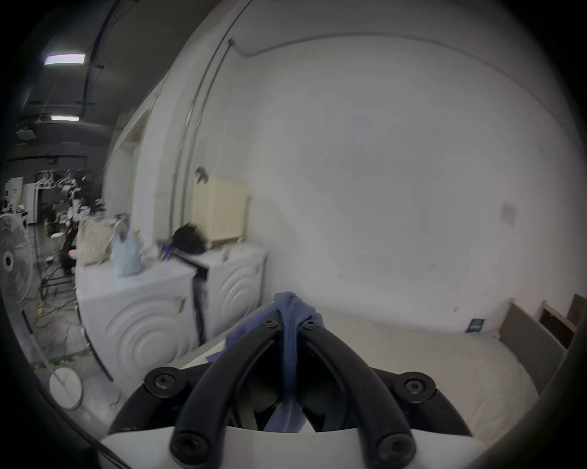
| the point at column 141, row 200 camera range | 131.9 centimetres |
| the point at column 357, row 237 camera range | 117.0 centimetres |
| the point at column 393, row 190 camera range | 104.0 centimetres |
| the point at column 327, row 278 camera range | 128.0 centimetres |
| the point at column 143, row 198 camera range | 129.7 centimetres |
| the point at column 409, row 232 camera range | 101.2 centimetres |
